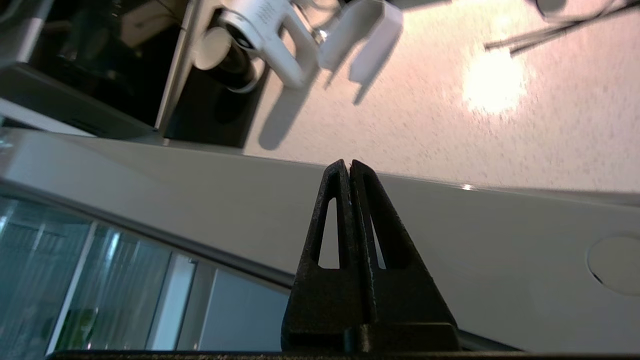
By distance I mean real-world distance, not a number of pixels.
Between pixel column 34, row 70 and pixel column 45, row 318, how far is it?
~41.3 cm.
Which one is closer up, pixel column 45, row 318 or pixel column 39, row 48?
Pixel column 45, row 318.
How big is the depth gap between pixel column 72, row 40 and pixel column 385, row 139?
~9.9 cm.
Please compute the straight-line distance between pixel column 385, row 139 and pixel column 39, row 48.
~62.1 cm.
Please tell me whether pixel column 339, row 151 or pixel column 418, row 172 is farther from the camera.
Pixel column 339, row 151.
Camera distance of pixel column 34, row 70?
~56.5 cm.
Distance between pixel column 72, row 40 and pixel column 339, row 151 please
~55.2 cm.
